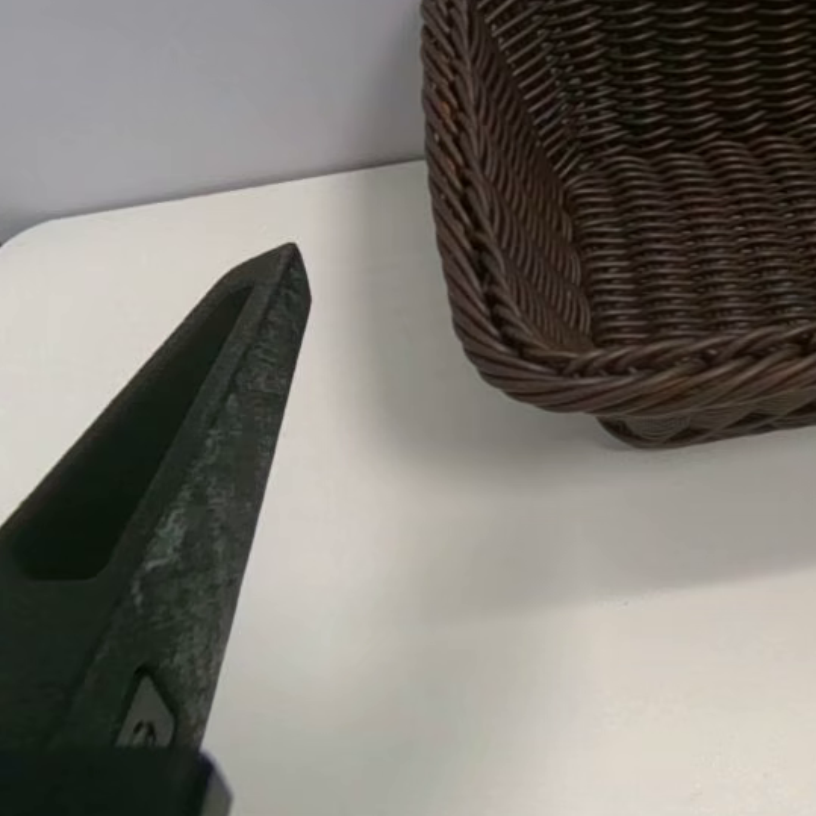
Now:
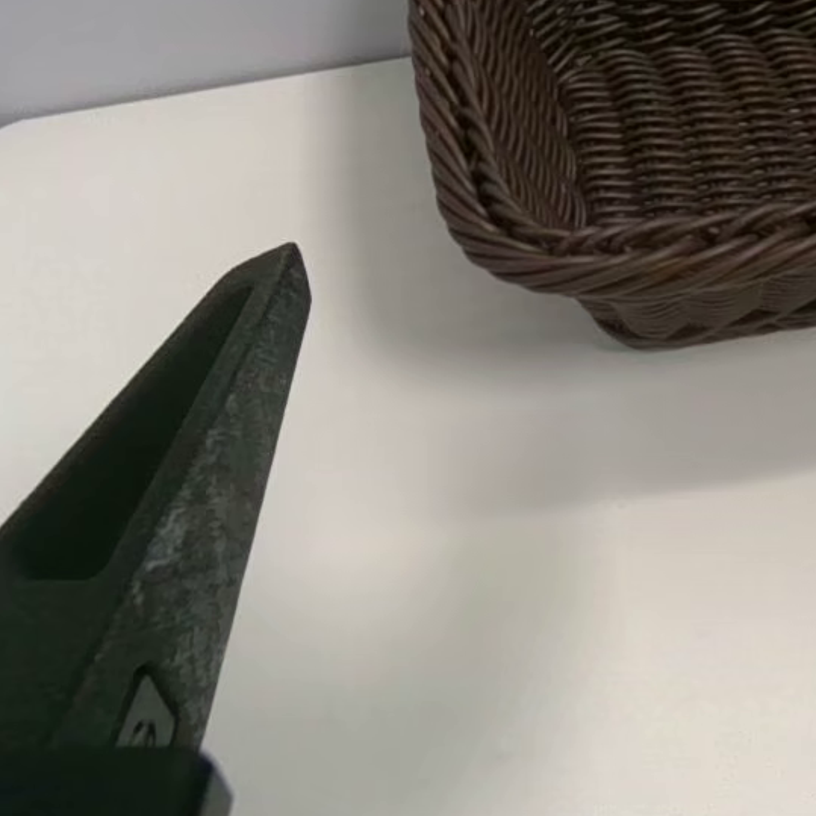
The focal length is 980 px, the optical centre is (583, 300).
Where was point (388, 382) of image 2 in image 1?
[401, 480]
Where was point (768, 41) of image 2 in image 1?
[762, 148]
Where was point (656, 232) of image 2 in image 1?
[659, 354]
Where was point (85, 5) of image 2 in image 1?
[115, 115]
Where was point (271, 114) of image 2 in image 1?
[289, 216]
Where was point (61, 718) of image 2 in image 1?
on the gripper
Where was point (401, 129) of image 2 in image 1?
[413, 231]
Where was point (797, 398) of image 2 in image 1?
[794, 497]
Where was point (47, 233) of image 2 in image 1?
[73, 332]
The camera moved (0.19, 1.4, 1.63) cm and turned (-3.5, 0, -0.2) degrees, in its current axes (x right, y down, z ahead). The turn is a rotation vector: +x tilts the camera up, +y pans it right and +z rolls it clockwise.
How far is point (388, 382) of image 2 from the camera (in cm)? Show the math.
Same point in image 1: (401, 480)
Lens distortion: small
With the camera's turn undone = (401, 480) rotated by (3.5, 0, 0.2) degrees = (402, 418)
Shift in y = 418 − 382 = 36 px
Pixels from centre = 418 − 300 = 118 px
Depth = (focal length × move down − pixels from centre × move ahead) ÷ shift = (980 × 1.4 − 118 × 1.63) ÷ 36 = (1372 − 192.34) ÷ 36 = 1179.66 ÷ 36 = 32.8 cm
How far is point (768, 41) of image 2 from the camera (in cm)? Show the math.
Same point in image 1: (762, 148)
Lens distortion: small
With the camera's turn undone = (762, 148) rotated by (3.5, 0, 0.2) degrees = (765, 87)
Shift in y = 87 − 41 = 46 px
Pixels from centre = 87 − 300 = -213 px
Depth = (focal length × move down − pixels from centre × move ahead) ÷ shift = (980 × 1.4 − (-213) × 1.63) ÷ 46 = (1372 − (-347.19)) ÷ 46 = 1719.19 ÷ 46 = 37.4 cm
